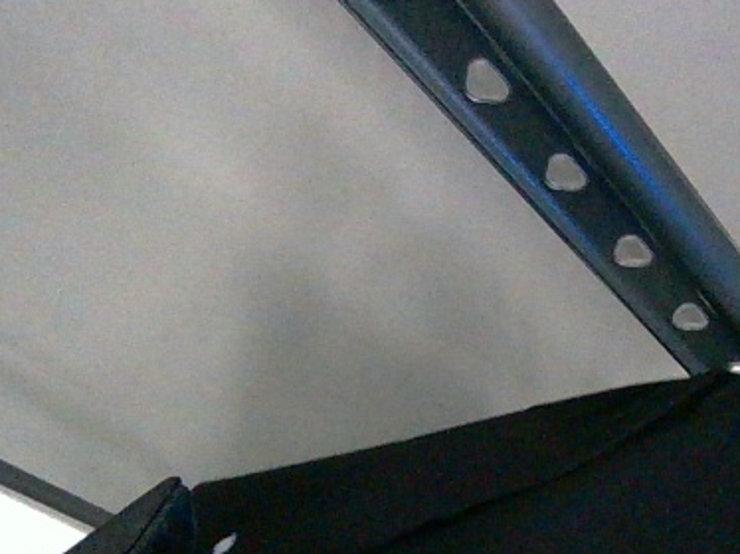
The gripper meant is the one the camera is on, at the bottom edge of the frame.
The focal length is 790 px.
### whats the distance to the rail located at (564, 173) from the gripper fingers
A rough figure will do.
10 inches

